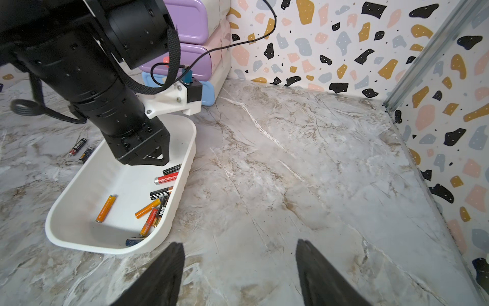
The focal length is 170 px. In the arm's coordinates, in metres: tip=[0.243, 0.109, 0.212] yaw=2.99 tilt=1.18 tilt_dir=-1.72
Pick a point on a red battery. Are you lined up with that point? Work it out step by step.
Red battery: at (166, 177)
Spot straight below the gripper: (240, 287)
Gap right in the picture ≈ -0.145 m
Gap up in the picture ≈ 0.157 m
Picture right, in the arm's axes = (cos(yaw), sin(yaw)) = (cos(2.99), sin(2.99)) = (-0.989, 0.151)
Picture up, in the arm's axes = (-sin(yaw), cos(yaw)) = (-0.151, -0.989)
Move = gap right · picture right + gap up · picture up = -0.145 · (-0.989, 0.151) + 0.157 · (-0.151, -0.989) = (0.120, -0.177) m
Target = tip + move = (0.243, 0.109) + (0.120, -0.177) = (0.363, -0.068) m
Length of the move = √(0.120² + (-0.177)²) = 0.214 m
Lined up (within 0.02 m)? 0.214 ≥ 0.02, so no
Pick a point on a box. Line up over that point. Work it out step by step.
Box: at (105, 249)
Spot straight below the gripper: (240, 287)
Gap right in the picture ≈ -0.169 m
Gap up in the picture ≈ 0.028 m
Picture right, in the arm's axes = (cos(yaw), sin(yaw)) = (cos(2.99), sin(2.99)) = (-0.989, 0.151)
Picture up, in the arm's axes = (-sin(yaw), cos(yaw)) = (-0.151, -0.989)
Move = gap right · picture right + gap up · picture up = -0.169 · (-0.989, 0.151) + 0.028 · (-0.151, -0.989) = (0.163, -0.053) m
Target = tip + move = (0.243, 0.109) + (0.163, -0.053) = (0.406, 0.056) m
Length of the move = √(0.163² + (-0.053)²) = 0.171 m
Already lined up (within 0.02 m)? 0.171 ≥ 0.02, so no
